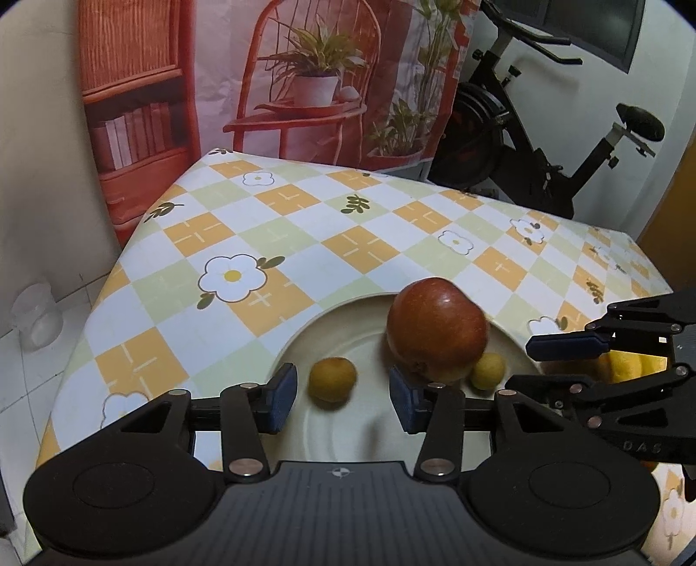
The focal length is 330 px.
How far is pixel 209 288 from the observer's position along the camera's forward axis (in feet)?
0.80

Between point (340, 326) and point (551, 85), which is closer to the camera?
point (340, 326)

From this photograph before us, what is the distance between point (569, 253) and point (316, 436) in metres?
0.43

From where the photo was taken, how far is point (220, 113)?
0.56 metres

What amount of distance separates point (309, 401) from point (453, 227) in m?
0.27

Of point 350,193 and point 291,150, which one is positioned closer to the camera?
point 350,193

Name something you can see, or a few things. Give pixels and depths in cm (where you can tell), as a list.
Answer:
- cream plate (305, 335): 19.7 cm
- yellow fruit (627, 364)
- red apple (437, 331): 17.8 cm
- jar (37, 316)
- exercise bike (519, 168): 113.4 cm

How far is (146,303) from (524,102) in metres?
1.66

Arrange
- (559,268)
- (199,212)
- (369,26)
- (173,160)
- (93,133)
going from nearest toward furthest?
(199,212)
(559,268)
(93,133)
(173,160)
(369,26)

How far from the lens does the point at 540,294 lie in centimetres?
30.5

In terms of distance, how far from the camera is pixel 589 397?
0.12 meters

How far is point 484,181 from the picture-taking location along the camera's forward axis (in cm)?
136.9

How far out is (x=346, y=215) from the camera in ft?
1.12

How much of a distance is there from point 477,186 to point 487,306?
4.518ft

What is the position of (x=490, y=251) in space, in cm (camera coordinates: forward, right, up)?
(34.3, 16.9, 4.9)

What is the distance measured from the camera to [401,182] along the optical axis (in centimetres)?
42.4

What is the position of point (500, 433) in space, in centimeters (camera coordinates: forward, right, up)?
(7.3, 4.2, -3.7)

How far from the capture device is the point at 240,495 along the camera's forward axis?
5.1cm
